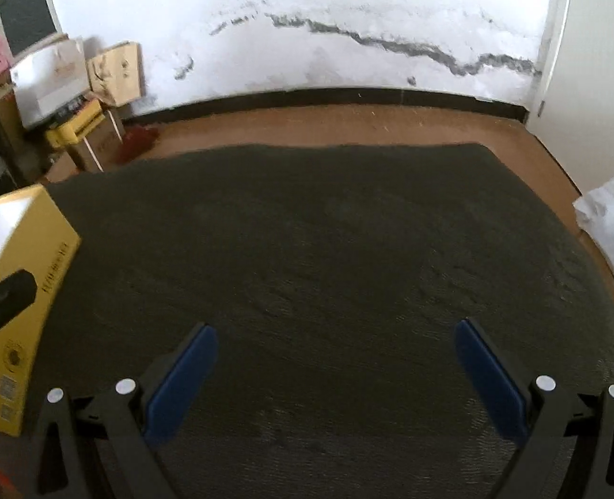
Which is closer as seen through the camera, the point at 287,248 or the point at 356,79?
the point at 287,248

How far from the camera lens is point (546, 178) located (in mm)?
967

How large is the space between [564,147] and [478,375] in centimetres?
159.1

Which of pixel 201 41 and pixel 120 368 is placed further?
pixel 201 41

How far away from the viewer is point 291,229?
11.99 inches

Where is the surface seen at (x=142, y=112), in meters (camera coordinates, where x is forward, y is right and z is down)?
(1.448, -1.050, -0.830)

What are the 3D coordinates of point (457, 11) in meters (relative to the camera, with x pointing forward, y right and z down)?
(0.902, 0.687, -1.156)

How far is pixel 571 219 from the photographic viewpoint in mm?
810

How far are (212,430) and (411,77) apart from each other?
1591 millimetres

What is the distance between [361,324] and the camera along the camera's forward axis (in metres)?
0.234

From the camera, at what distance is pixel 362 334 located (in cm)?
22.7

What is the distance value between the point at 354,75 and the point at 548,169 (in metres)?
1.095

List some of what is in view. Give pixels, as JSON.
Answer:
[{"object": "box", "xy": [33, 251]}]

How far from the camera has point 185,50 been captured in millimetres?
1167

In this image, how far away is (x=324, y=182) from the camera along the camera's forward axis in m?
0.347

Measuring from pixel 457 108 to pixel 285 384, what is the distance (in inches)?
65.36

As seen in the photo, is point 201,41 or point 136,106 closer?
point 201,41

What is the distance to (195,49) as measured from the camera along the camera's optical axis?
3.840 feet
